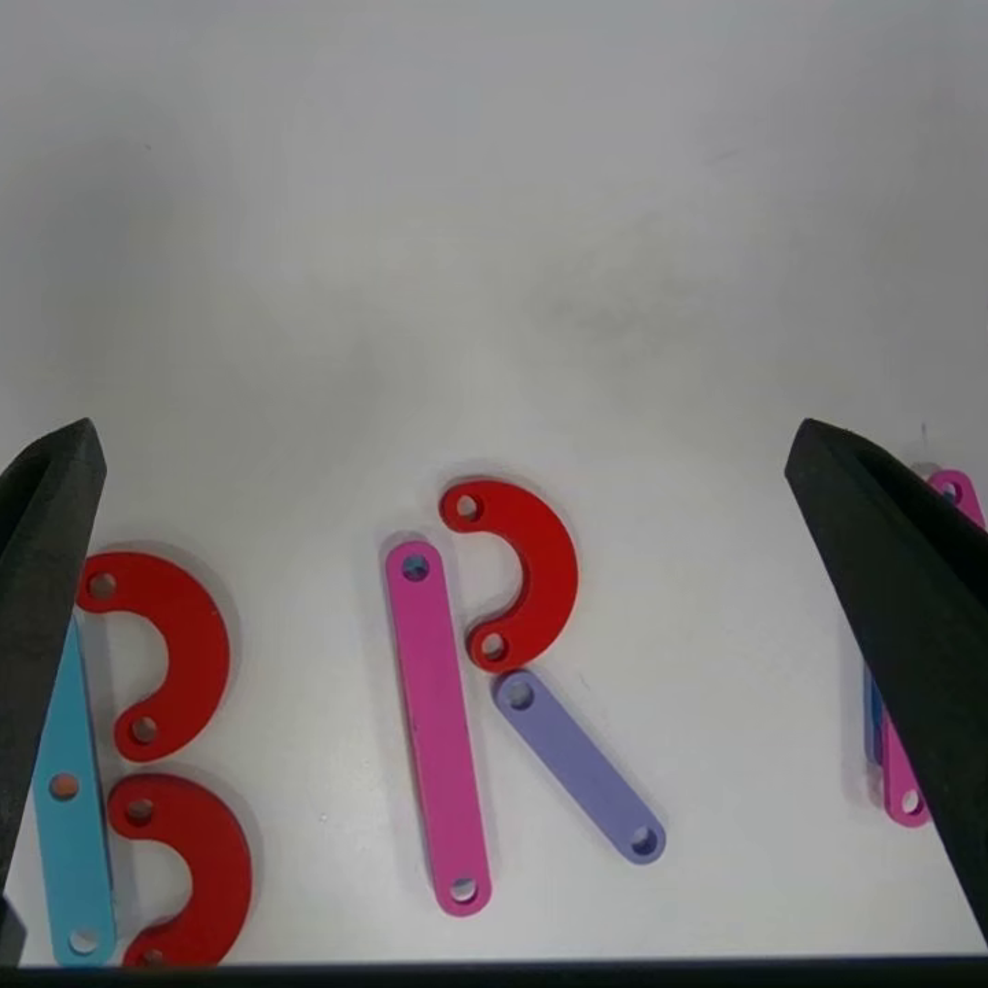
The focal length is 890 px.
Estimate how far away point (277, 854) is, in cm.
30.6
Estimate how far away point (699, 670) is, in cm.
33.0
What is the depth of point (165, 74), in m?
0.32
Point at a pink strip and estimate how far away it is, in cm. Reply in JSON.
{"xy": [426, 640], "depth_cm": 30.7}
